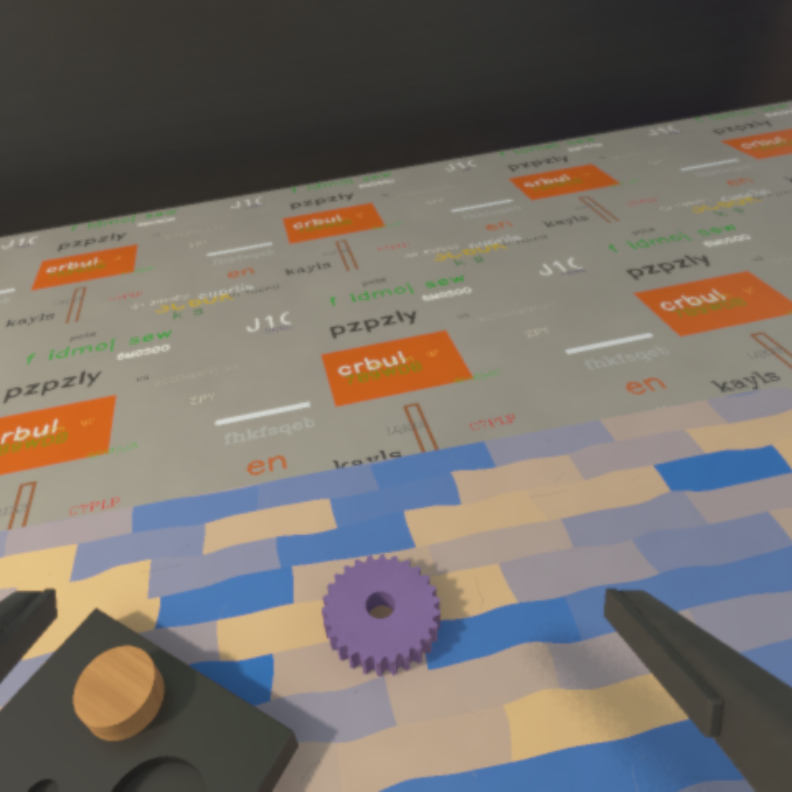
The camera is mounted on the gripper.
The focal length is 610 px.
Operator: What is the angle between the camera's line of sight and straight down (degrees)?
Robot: Approximately 49°
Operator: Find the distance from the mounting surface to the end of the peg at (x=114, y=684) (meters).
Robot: Approximately 0.010 m
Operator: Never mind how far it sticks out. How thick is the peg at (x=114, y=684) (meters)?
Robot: Approximately 0.023 m
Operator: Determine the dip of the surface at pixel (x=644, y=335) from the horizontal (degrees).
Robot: Approximately 0°
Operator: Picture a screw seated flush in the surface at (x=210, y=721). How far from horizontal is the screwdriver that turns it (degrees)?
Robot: Approximately 90°
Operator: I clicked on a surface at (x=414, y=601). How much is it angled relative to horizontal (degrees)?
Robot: Approximately 0°
